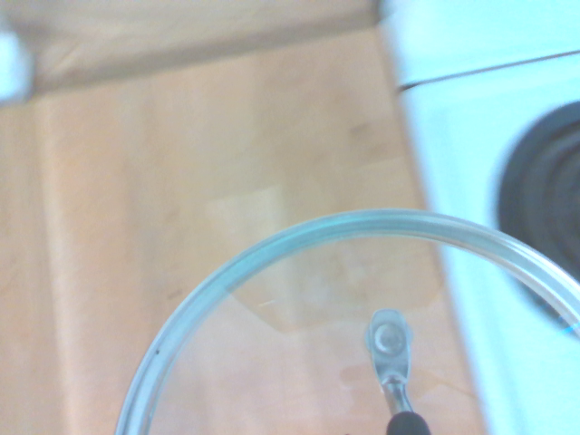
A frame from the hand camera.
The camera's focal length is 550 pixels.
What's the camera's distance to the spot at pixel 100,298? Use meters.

0.378

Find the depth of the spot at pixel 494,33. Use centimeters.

43.2

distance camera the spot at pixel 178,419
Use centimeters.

35.8

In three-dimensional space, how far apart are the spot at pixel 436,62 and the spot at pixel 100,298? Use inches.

11.9

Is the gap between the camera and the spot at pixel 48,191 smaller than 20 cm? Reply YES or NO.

NO

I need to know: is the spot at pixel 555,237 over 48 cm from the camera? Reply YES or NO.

NO

